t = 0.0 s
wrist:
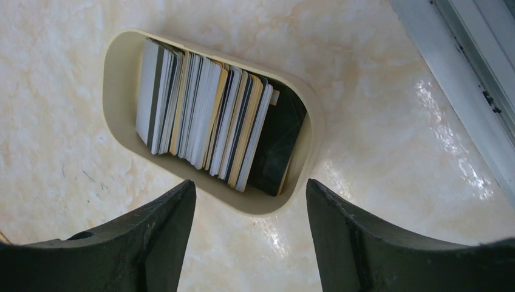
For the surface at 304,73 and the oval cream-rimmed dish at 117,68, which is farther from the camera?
the oval cream-rimmed dish at 117,68

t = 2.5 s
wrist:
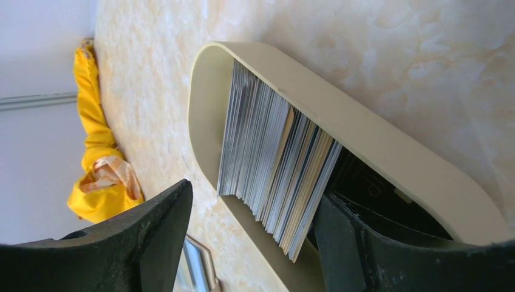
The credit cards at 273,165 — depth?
13.9 cm

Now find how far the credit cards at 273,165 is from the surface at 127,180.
59.8 cm

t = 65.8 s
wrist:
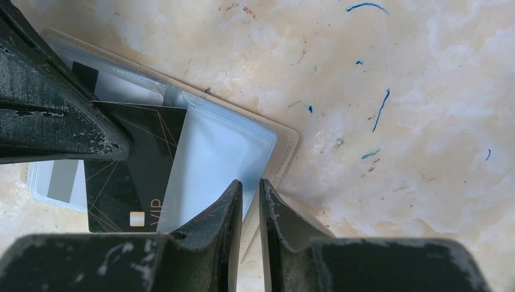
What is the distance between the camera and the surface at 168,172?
15.8 cm

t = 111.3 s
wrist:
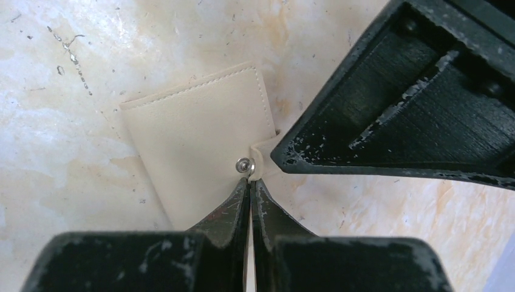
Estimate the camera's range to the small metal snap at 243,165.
16.6 cm

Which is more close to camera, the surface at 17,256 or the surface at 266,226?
the surface at 266,226

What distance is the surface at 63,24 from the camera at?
11.8 cm

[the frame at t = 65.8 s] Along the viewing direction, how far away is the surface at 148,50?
15.1 cm

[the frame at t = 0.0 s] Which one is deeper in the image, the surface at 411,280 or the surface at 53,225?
the surface at 53,225

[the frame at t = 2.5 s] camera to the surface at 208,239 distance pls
35.1 cm

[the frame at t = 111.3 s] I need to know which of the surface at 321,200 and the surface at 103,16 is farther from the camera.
the surface at 321,200

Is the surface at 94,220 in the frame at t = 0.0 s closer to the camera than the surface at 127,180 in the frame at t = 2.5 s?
yes

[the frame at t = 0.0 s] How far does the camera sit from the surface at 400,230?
8.1 cm

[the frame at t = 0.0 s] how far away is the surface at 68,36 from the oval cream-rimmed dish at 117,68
13.0 cm

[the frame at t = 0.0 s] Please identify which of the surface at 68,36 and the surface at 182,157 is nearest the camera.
the surface at 182,157

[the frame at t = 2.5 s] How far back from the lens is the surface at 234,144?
16.1 cm

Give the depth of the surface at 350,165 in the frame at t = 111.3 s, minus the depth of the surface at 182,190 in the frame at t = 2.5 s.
-2.1 cm

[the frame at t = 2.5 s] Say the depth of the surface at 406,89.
11.6 cm

